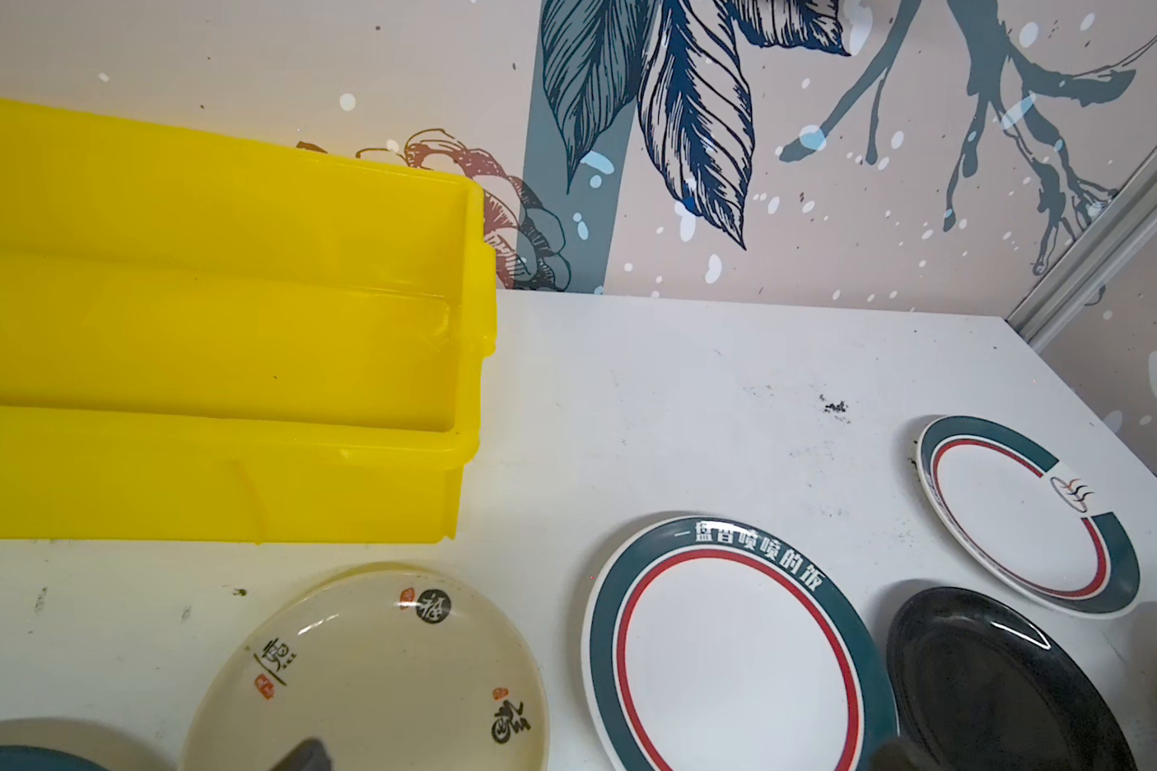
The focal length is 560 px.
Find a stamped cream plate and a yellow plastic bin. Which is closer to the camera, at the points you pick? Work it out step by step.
Stamped cream plate: pixel (395, 670), depth ≈ 27.7 cm
Yellow plastic bin: pixel (142, 329), depth ≈ 36.6 cm
Depths: 27.7 < 36.6
Closer to the camera: stamped cream plate
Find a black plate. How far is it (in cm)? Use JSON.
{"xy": [1005, 711], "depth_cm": 34.5}
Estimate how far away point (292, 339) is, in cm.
39.0
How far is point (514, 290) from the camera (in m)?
0.50
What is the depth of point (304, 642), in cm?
27.2
